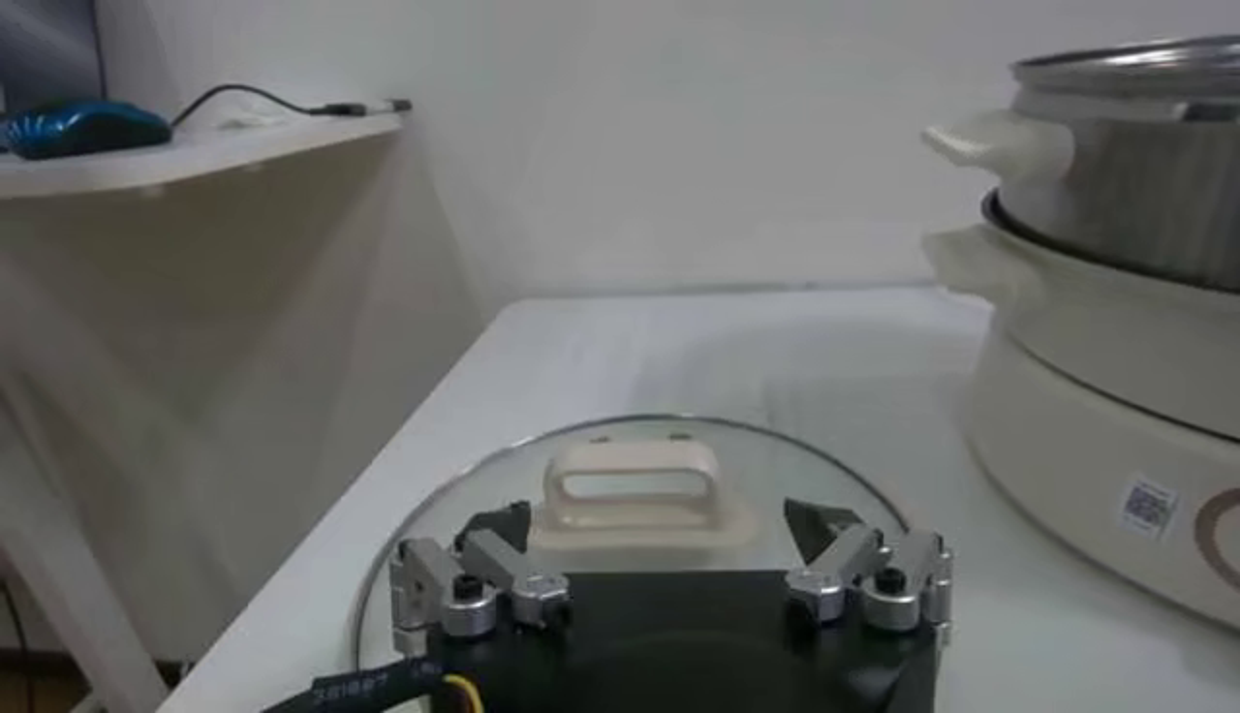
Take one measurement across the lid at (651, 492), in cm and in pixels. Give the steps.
Physical span ≈ 26.8 cm
Edges: (429, 499), (873, 487)
Span in the image = √((873 - 429)² + (499 - 487)²) = 444 px
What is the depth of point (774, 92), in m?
0.61
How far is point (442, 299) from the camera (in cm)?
74.4
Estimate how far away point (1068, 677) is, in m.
0.26
